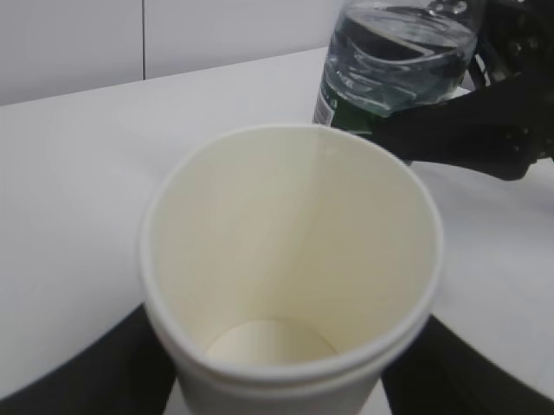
Input: Could you estimate how far the cup seen at (286, 259) is from the camera? No need to be exact. Reply in plain English.
Output: Seen from the camera, the cup seen at (286, 259) lies at a depth of 14 centimetres.
Input: which of the point at (46, 144) and the point at (502, 320) does the camera see from farther away
Reply in plain English.
Output: In this photo, of the point at (46, 144) and the point at (502, 320), the more distant one is the point at (46, 144).
Input: Compare the depth of the point at (79, 389) and the point at (270, 249). Which is farther? Reply in plain English.
Output: Of the point at (79, 389) and the point at (270, 249), the one sitting further away is the point at (270, 249).
Input: How much distance separates the camera from the point at (72, 347)? No need to be exact. Reply in plain English.
Output: The distance between the camera and the point at (72, 347) comes out to 17 centimetres.
Input: i need the depth for the point at (450, 220)
No need to be exact. Reply in plain English.
Output: By my estimate, the point at (450, 220) is 31 centimetres from the camera.
Input: How far off is the point at (226, 15) from whoever took this picture? No need to be exact. Reply in plain English.
Output: In this image, the depth of the point at (226, 15) is roughly 51 centimetres.
Input: What is the distance between the cup seen at (286, 259) and the point at (226, 15), measured point to point? No need to be exact. Reply in plain English.
Output: Measured point to point, the cup seen at (286, 259) and the point at (226, 15) are 44 centimetres apart.
